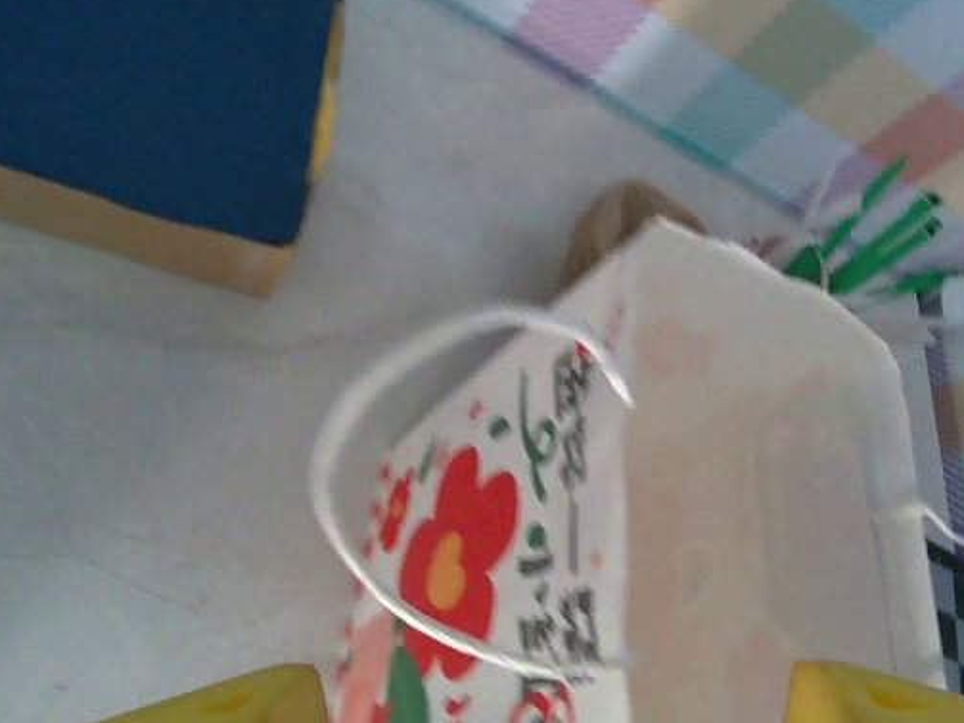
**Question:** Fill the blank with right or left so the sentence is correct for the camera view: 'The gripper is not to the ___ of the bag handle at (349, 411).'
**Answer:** left

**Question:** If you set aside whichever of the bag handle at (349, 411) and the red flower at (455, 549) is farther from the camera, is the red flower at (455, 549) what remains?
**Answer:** yes

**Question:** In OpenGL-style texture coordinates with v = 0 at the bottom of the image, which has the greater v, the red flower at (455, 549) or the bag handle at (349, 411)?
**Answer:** the bag handle

